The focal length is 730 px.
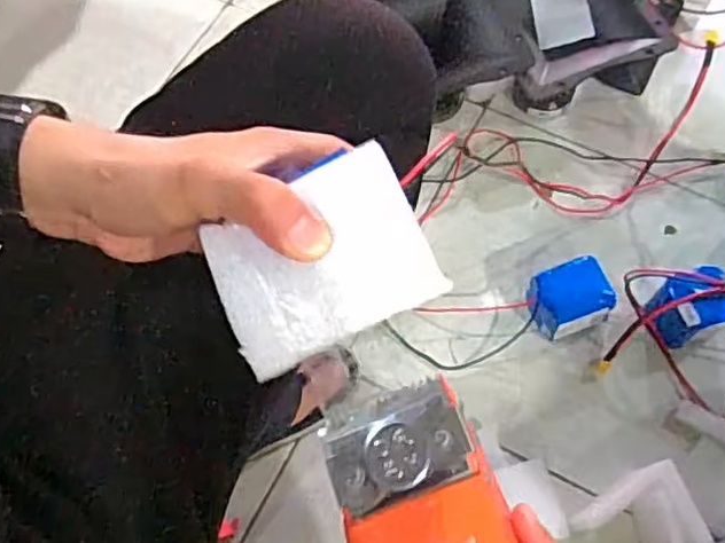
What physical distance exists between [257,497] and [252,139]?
0.504 m

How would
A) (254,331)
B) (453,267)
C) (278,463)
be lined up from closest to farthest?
1. (254,331)
2. (278,463)
3. (453,267)

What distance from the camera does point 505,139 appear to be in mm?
928

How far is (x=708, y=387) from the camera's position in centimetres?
79.2

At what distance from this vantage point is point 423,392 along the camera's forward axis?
0.296 meters

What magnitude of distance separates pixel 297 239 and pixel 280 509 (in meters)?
0.534

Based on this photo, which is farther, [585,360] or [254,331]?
[585,360]

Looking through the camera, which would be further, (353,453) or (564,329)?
(564,329)

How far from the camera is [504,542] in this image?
10.21 inches

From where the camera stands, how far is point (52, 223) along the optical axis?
0.329m

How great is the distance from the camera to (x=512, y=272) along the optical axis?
0.879 metres

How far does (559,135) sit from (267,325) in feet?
2.421

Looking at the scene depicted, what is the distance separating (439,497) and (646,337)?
2.027ft

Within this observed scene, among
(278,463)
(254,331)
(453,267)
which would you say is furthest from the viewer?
(453,267)

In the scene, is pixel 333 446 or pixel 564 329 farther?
pixel 564 329

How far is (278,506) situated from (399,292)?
1.718 feet

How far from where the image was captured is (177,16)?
1.068 metres

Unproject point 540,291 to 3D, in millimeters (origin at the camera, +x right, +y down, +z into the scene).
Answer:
(193, 22, 782)

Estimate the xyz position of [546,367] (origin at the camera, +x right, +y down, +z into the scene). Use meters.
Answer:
(0.206, 0.107, 0.808)

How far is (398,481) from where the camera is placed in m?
0.286

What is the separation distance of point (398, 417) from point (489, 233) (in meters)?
0.613

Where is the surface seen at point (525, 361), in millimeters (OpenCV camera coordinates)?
(183, 101, 810)

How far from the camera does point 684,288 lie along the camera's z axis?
76.7cm
